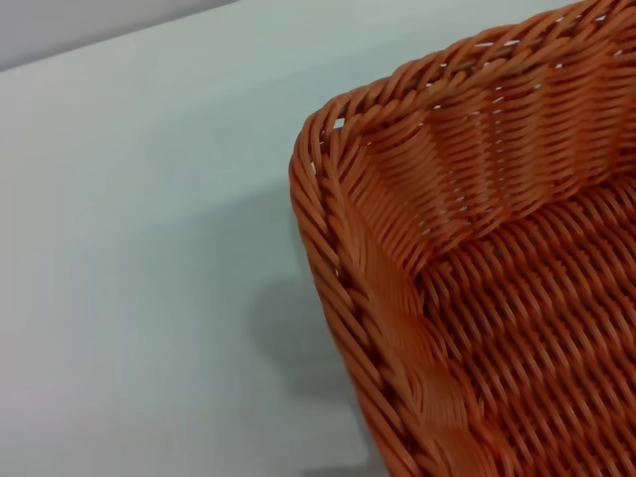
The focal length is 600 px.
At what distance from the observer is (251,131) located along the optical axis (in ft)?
1.03

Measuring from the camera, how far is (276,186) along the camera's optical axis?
30.0 cm

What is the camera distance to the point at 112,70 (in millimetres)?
344

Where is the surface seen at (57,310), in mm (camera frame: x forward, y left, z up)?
(285, 118, -32)

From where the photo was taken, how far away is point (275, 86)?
0.33 metres

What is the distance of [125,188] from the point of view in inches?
12.14

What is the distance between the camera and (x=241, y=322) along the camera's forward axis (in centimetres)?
27.2

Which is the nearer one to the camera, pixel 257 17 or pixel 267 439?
pixel 267 439

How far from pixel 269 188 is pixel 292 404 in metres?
0.11

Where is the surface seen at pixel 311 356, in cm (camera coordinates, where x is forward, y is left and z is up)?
(26.2, 0.0, -5.0)

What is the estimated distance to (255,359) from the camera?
26.4 cm

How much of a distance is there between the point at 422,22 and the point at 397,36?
0.052 ft

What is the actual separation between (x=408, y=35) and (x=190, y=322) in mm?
191

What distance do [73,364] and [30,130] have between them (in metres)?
0.14

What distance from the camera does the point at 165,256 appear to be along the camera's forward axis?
0.29 metres

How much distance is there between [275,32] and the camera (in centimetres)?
34.2

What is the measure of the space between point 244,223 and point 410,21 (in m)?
0.15

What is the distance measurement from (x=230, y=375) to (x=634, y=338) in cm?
16.4

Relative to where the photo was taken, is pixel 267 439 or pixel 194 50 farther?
pixel 194 50

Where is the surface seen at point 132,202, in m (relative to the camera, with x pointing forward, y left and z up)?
(0.304, 0.089, 0.020)
